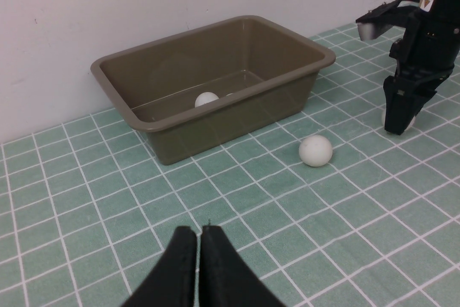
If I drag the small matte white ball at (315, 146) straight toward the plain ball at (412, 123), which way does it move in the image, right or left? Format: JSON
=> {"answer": "right"}
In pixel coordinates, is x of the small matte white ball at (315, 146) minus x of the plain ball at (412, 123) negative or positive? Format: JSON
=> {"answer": "negative"}
